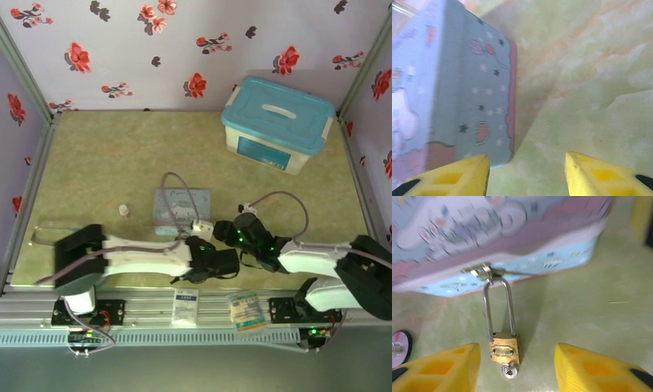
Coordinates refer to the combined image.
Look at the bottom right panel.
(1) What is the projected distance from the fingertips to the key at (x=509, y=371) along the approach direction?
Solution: 1.3 in
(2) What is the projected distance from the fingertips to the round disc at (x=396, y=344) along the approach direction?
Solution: 2.8 in
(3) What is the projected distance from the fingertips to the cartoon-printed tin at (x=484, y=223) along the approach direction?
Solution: 1.8 in
